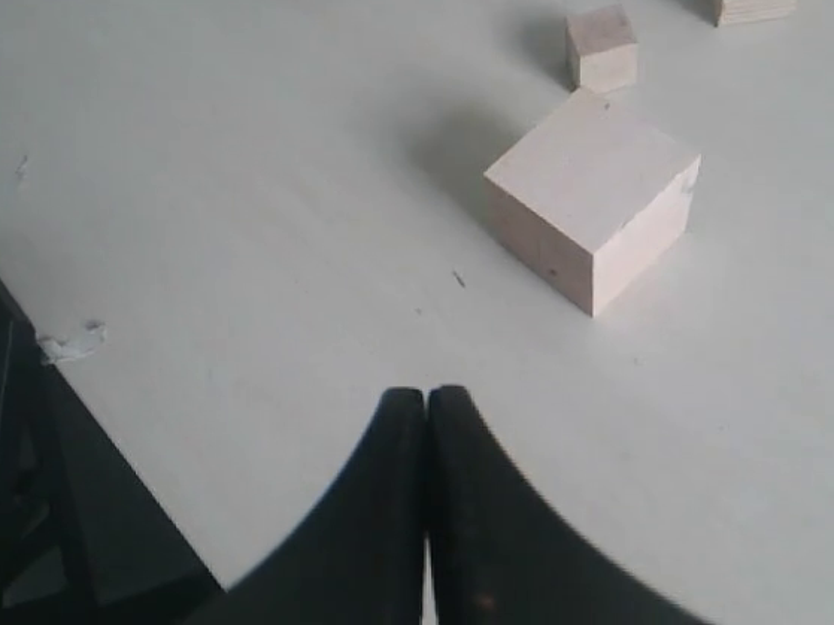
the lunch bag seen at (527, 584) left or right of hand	not found
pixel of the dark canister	no dark canister visible
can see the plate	no
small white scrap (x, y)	(69, 342)
